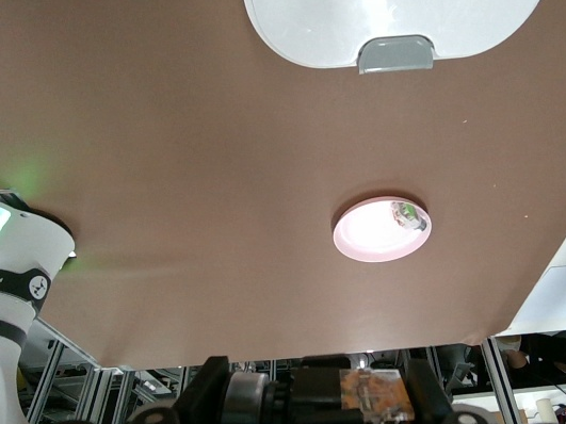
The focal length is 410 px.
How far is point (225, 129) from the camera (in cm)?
57.6
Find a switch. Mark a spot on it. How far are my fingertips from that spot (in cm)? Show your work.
Where the fingertips would meet: at (318, 388), depth ≈ 16.4 cm
Switch: at (375, 393), depth ≈ 14.0 cm
Ahead = object depth - fingertip depth = 14.0 - 16.4 = -2.4 cm
Right of the fingertips ≈ 2.1 cm
Down from the fingertips ≈ -0.7 cm
Distance = √(ahead² + right² + down²) = √((-2.4)² + 2.1² + (-0.7)²) = 3.3 cm
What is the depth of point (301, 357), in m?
1.253
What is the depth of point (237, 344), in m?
1.142
